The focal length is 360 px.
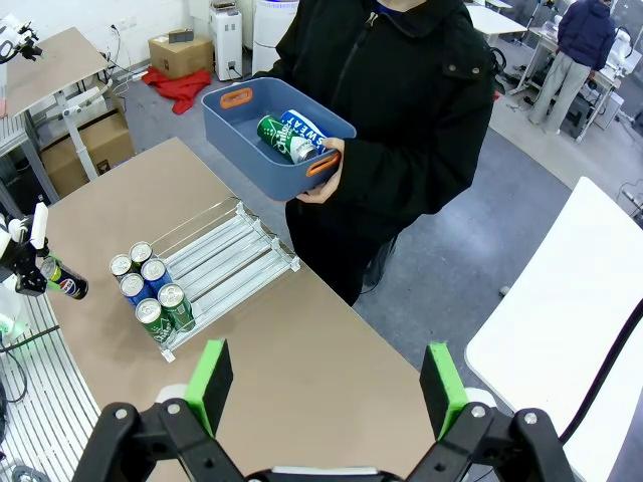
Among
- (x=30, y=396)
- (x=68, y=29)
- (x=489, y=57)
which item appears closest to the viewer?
(x=489, y=57)

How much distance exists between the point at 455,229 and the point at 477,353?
1.508 meters

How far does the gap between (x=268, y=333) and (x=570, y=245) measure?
1012mm

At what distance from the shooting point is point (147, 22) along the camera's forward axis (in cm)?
274.8

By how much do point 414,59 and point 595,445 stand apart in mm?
1017

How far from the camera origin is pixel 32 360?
2.489 ft

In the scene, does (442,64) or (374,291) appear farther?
(374,291)

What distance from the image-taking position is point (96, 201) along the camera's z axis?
933 mm

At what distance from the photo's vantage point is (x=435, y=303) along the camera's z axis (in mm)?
1859

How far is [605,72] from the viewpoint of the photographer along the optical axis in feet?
8.110

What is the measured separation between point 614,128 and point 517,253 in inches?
142.75

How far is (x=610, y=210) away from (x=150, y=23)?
3886 mm

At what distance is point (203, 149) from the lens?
234.9 cm

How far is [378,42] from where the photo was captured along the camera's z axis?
0.579 m

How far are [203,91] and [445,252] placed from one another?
2307mm

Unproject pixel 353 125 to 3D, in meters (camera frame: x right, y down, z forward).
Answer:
(0.064, -0.249, 0.691)

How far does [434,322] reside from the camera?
1.797m

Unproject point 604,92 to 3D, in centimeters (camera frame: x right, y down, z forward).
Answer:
(304.1, -168.9, 275.3)

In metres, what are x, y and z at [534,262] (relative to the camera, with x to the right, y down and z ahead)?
(0.651, 0.038, 0.971)

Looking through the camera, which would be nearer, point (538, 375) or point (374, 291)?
point (538, 375)

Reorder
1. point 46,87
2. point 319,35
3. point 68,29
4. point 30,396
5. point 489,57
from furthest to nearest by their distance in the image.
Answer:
point 68,29
point 46,87
point 30,396
point 319,35
point 489,57

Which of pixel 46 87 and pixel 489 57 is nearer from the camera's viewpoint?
pixel 489 57

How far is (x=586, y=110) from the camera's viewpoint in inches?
115.06
